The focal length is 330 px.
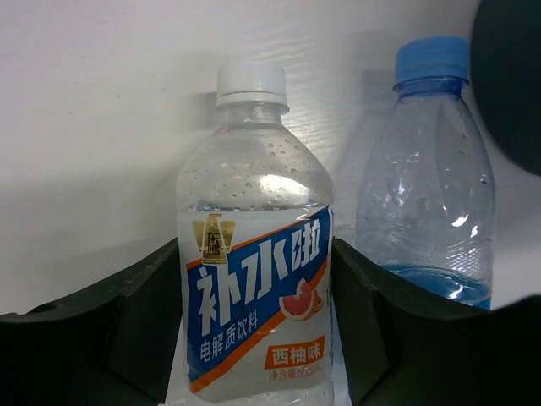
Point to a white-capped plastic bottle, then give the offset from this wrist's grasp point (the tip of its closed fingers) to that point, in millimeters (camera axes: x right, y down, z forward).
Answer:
[254, 169], offset (0, -31, -26)

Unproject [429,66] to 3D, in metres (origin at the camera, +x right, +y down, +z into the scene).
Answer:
(0.069, -0.061, 0.146)

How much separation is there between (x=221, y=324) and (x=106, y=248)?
84 mm

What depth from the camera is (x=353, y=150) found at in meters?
0.185

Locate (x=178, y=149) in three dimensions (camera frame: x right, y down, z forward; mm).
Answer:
(-49, -28, 169)

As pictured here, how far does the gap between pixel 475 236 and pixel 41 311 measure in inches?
6.03

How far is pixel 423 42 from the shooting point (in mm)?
147

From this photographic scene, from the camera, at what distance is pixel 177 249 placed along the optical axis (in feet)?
0.422

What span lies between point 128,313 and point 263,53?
141 mm

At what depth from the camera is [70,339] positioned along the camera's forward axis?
63 mm

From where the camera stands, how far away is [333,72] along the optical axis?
18.0cm

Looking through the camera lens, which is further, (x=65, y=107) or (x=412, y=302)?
(x=65, y=107)

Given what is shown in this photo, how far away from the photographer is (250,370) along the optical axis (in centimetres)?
12.1

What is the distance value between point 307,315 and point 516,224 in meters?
0.167

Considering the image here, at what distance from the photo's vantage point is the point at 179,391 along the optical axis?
175 mm

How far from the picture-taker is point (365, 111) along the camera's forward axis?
18.5cm

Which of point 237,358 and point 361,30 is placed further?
point 361,30

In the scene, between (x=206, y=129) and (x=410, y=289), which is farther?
(x=206, y=129)

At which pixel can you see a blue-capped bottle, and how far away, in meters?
(431,169), 0.140 meters
